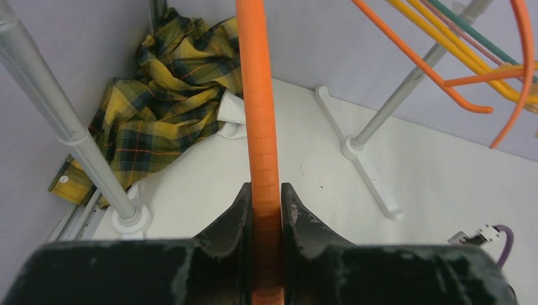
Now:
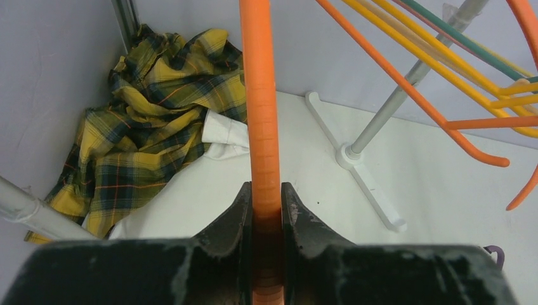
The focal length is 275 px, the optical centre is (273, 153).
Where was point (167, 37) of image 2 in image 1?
[193, 20]
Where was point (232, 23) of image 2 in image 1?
hidden
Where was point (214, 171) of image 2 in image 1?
[226, 148]
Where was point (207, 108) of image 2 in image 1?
[224, 89]
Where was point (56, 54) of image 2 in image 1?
[96, 21]
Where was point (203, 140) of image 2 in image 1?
[218, 118]
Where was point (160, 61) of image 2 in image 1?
[186, 40]
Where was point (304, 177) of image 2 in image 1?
[309, 163]
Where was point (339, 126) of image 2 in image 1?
[345, 120]
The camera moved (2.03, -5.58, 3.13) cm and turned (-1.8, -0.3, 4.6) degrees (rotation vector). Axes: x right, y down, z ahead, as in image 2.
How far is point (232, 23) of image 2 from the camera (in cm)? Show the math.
In image 1: hidden, so can't triangulate
Depth by eye: about 55.0 cm
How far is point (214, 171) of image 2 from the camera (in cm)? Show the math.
In image 1: (226, 148)
Lens distortion: small
Without the rotation = (226, 148) rotated by (1.8, 0.3, -4.6) degrees = (227, 143)
Parallax in y = 143 - 171 = -28 px
Pixels from centre = 143 - 153 = -10 px
Depth = (focal length * move down - pixels from centre * move ahead) / parallax = (275 * (-5.58) - (-10) * 3.13) / (-28) = (-1534.5 - (-31.3)) / (-28) = -1503.2 / (-28) = 53.7 cm
